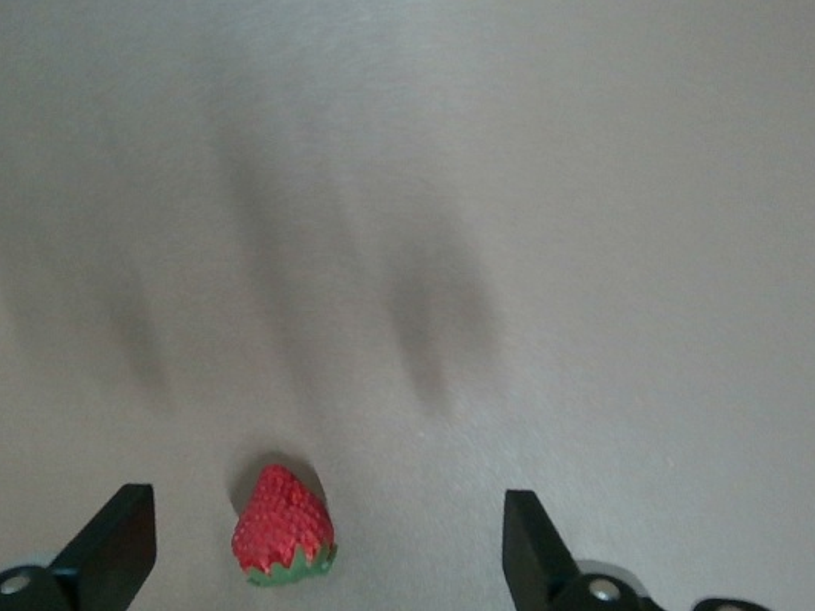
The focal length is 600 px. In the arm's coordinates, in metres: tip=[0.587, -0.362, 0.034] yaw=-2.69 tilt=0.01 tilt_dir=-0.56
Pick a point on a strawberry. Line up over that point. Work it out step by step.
Strawberry: pixel (282, 544)
Spot straight below the gripper: (338, 475)
Error right in the picture ≈ -0.015 m
Error up in the picture ≈ -0.013 m
Picture right, in the arm's axes = (cos(yaw), sin(yaw)) = (cos(-2.69), sin(-2.69)) = (-0.900, -0.436)
Picture up, in the arm's axes = (-sin(yaw), cos(yaw)) = (0.436, -0.900)
Move = error right · picture right + error up · picture up = -0.015 · (-0.900, -0.436) + (-0.013) · (0.436, -0.900) = (0.008, 0.018) m
New position = tip + move = (0.587, -0.362) + (0.008, 0.018) = (0.595, -0.344) m
Distance to move = √(0.008² + 0.018²) = 0.01970 m
Lined up before the move (within 0.02 m)? 0.01970 < 0.02, so yes
